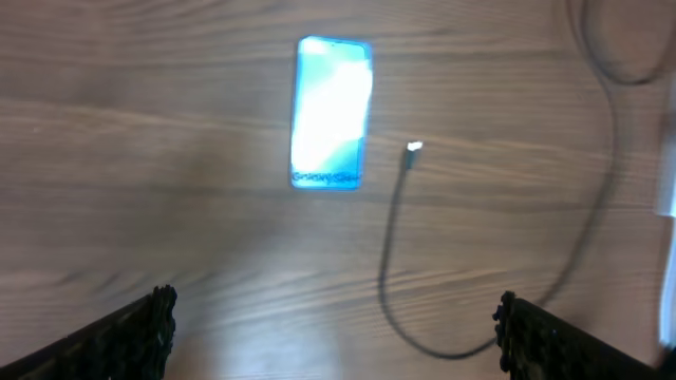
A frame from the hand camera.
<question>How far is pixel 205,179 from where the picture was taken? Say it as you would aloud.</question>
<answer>Fourteen inches.</answer>
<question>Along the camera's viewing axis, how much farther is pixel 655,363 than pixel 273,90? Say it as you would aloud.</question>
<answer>Seven inches.</answer>
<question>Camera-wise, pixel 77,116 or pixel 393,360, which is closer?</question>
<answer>Pixel 77,116.</answer>
